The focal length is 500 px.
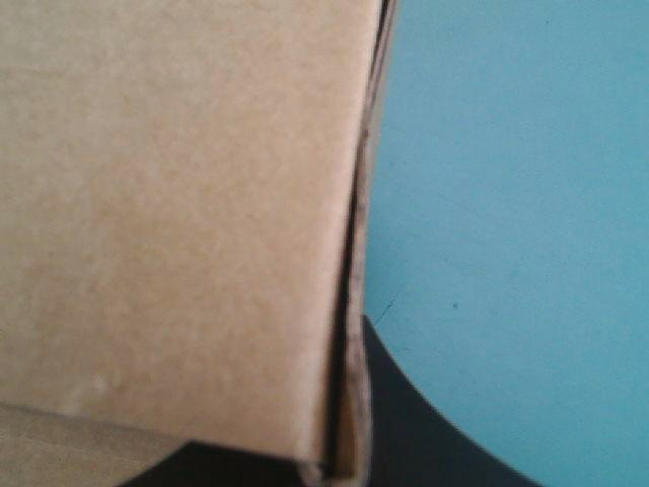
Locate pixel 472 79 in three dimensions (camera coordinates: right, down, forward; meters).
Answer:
(0.086, -0.081, 0.290)

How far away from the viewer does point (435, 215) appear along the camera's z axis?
0.29 metres

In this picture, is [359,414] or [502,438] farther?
[502,438]

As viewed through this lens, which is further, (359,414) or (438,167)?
(438,167)

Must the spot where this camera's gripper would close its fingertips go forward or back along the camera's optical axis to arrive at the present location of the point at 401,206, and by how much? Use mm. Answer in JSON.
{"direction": "forward", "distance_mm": 166}

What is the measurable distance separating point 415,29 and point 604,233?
0.16m

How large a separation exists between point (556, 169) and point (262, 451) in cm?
26.9

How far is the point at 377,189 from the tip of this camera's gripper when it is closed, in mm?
176

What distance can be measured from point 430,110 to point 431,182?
4.2 centimetres

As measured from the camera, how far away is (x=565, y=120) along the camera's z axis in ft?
0.95

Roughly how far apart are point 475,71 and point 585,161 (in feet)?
0.27

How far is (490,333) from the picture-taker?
28.5cm

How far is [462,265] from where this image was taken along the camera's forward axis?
11.27 inches

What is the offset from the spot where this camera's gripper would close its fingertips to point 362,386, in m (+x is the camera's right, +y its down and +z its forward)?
(0.005, -0.004, -0.036)

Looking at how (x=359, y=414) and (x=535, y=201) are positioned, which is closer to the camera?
(x=359, y=414)

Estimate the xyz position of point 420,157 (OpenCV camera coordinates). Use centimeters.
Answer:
(5.6, -3.6, 28.9)

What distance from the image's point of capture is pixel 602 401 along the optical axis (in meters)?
0.28

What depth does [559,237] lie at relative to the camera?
0.29 m

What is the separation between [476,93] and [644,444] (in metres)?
0.22

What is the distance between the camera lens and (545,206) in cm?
28.7

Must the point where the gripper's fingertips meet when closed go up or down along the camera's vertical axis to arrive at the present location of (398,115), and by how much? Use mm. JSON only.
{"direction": "up", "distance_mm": 93}

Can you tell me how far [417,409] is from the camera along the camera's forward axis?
0.08m

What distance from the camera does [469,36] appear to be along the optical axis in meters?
0.29

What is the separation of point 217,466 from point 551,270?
26.4 centimetres

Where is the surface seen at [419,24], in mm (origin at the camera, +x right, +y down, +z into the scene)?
(55, -113, 292)
